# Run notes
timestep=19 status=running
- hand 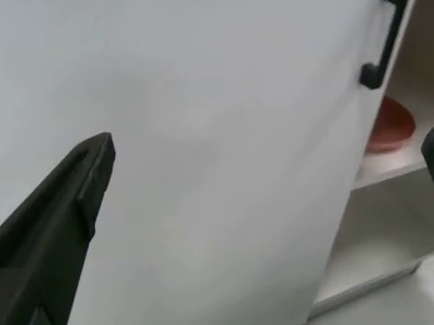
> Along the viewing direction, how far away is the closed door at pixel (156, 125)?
Approximately 30.7 cm.
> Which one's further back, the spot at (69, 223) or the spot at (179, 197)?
The spot at (179, 197).
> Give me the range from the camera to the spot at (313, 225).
Approximately 47.3 cm.
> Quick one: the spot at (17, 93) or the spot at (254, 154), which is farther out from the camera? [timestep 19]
The spot at (254, 154).
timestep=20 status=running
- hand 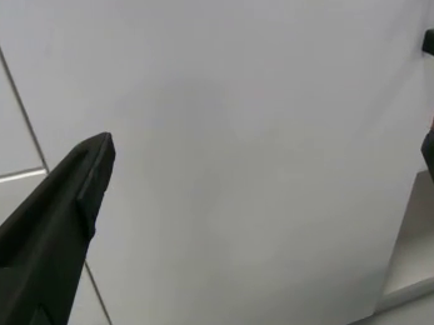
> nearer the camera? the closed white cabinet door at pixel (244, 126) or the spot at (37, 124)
The spot at (37, 124).
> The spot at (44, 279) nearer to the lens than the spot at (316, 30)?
Yes.
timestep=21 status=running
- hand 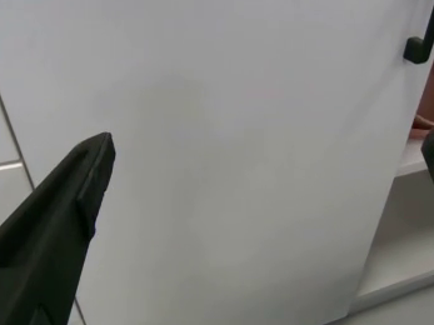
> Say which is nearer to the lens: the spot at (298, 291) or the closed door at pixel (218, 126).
The closed door at pixel (218, 126).
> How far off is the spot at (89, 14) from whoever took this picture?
Approximately 26.0 cm.
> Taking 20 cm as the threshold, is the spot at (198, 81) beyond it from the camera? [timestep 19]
Yes.
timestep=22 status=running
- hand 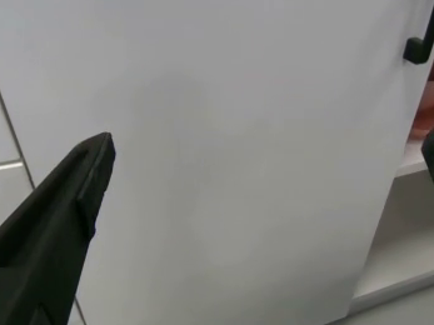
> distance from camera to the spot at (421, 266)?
Approximately 69.8 cm.
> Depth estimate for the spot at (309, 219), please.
Approximately 44.5 cm.
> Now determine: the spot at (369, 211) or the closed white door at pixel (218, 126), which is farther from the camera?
The spot at (369, 211).
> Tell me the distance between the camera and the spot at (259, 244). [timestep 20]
Approximately 43.0 cm.
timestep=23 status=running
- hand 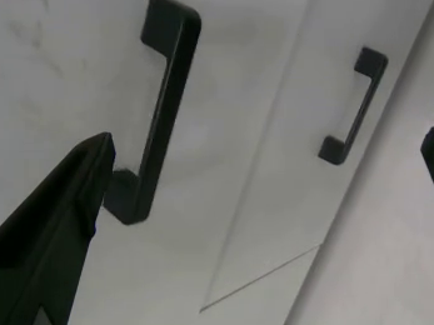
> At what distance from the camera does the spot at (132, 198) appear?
Approximately 18.9 cm.
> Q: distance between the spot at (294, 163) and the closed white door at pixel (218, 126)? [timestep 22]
Approximately 9.3 cm.
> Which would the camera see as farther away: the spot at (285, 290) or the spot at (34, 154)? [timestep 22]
The spot at (285, 290).
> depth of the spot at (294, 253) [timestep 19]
Approximately 49.2 cm.
